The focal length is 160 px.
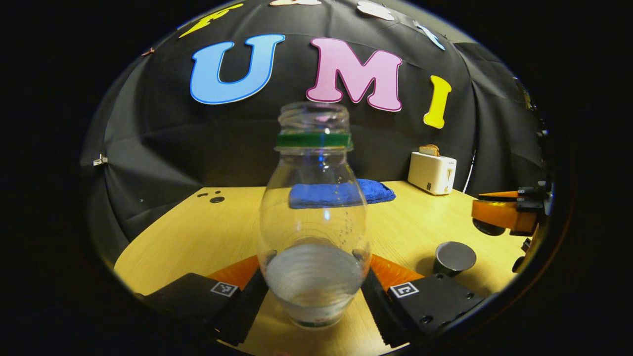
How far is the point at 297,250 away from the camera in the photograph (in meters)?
0.09

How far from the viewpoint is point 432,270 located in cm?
16.9

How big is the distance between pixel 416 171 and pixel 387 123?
264 millimetres

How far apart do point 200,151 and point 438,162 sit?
33.50 inches

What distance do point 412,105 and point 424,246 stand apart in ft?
1.86

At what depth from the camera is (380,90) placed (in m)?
0.42

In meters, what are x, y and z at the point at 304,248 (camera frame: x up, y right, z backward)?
(-0.045, -0.007, -0.085)

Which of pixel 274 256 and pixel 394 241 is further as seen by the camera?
pixel 394 241

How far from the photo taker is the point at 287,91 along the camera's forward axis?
0.39 m

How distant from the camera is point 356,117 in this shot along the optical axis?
467 mm

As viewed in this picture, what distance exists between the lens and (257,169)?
0.51 metres

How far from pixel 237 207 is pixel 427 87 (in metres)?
0.84

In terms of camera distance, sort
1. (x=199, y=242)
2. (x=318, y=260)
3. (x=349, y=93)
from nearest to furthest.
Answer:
(x=318, y=260) → (x=199, y=242) → (x=349, y=93)

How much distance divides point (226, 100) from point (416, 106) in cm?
68.6

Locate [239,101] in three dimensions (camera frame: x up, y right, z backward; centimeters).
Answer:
(27.2, -23.4, -37.9)

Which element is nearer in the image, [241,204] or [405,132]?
[241,204]

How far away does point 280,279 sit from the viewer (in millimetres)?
82

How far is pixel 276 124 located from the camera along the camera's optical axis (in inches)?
17.38

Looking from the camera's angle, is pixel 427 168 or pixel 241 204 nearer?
pixel 241 204

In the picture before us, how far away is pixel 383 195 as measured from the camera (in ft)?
1.46

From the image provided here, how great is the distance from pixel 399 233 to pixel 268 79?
0.57m

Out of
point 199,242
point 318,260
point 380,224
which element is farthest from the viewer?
point 380,224

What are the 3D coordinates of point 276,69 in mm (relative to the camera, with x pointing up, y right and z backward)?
(374, -120, -347)
